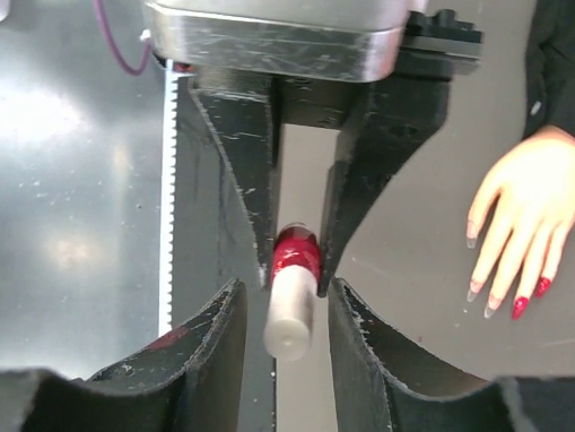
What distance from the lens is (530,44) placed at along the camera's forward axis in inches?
17.21

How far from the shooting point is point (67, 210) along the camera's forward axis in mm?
520

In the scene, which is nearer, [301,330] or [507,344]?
[301,330]

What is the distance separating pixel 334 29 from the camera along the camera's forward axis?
67mm

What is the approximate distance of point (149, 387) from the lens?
0.212ft

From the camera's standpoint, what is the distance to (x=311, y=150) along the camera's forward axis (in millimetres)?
480

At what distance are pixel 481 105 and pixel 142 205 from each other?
1.249 ft

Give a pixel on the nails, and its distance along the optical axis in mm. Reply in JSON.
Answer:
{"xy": [520, 307], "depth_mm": 406}

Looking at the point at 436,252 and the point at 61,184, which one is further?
the point at 61,184

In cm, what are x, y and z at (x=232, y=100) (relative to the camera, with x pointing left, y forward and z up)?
(1.5, 12.0, 3.1)

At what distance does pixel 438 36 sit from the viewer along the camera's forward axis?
0.385 ft

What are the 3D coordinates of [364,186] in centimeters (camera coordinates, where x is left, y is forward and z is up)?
(-2.7, 15.7, 1.1)

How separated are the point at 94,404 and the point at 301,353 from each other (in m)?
0.097

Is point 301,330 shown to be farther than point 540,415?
Yes

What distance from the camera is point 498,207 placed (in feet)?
1.348

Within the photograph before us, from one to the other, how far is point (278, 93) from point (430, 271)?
343 mm

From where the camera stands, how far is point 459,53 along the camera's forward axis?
0.120 metres

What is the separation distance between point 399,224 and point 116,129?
13.34 inches
